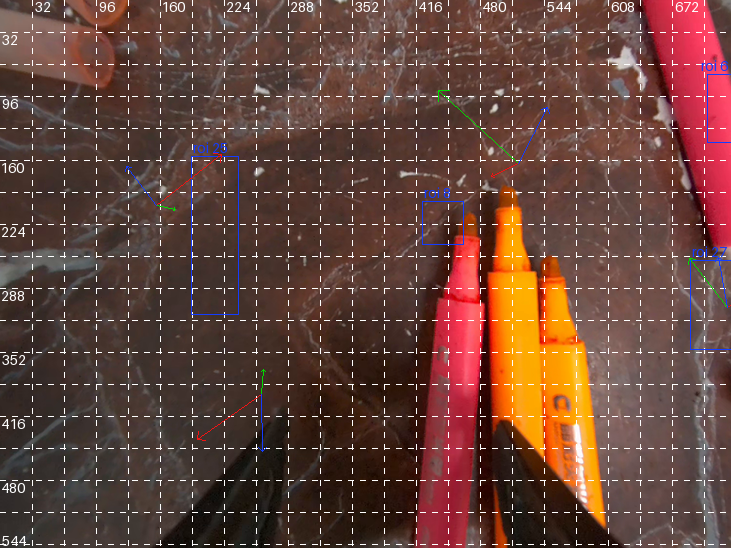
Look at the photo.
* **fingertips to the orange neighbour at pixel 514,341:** right 4.0 cm, up 1.8 cm and forward 1.9 cm
